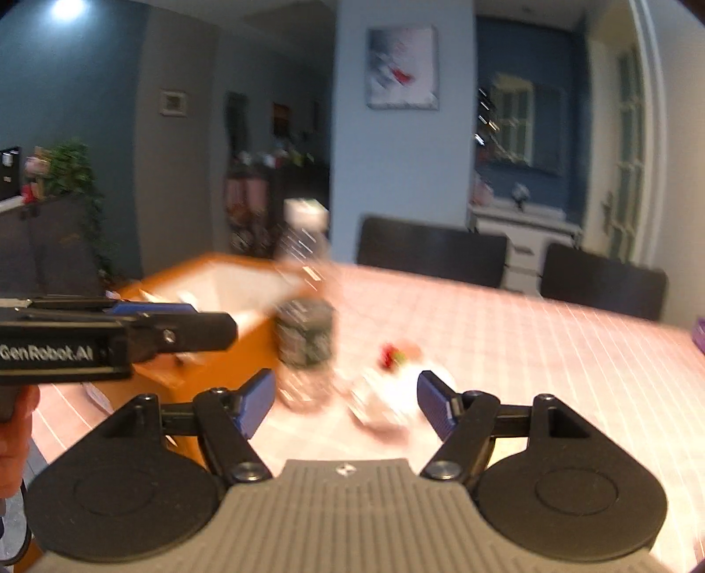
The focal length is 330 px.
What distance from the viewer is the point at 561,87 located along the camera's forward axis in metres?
1.78

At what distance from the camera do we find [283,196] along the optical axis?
122.77 inches

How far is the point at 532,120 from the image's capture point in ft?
6.51

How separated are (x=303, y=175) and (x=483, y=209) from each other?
207.6cm

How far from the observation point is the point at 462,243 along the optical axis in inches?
31.60

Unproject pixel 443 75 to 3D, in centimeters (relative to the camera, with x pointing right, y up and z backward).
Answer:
(57.4, 134.4, -161.4)

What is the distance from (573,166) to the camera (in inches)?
75.26

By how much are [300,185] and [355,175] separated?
143.9 cm

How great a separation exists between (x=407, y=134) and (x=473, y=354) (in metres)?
1.75

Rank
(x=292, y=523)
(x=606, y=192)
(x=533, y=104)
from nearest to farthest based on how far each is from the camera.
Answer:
(x=292, y=523) < (x=606, y=192) < (x=533, y=104)

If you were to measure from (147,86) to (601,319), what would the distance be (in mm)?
2718

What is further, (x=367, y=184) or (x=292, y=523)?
(x=367, y=184)

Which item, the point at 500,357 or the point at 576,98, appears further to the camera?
the point at 576,98

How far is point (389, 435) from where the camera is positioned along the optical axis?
1.096 feet

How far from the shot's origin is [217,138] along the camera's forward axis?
2481mm

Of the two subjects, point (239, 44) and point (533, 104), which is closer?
point (533, 104)

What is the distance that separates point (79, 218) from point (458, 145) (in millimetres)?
2180

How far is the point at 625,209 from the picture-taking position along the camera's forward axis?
1286 mm

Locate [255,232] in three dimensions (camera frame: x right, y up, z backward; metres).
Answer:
(-0.874, 0.616, -2.989)

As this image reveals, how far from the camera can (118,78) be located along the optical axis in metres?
1.39

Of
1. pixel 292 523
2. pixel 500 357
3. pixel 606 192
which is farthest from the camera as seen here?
pixel 606 192

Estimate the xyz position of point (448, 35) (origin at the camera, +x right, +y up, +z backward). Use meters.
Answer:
(0.609, 1.603, -1.490)

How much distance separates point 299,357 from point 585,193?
7.366 feet
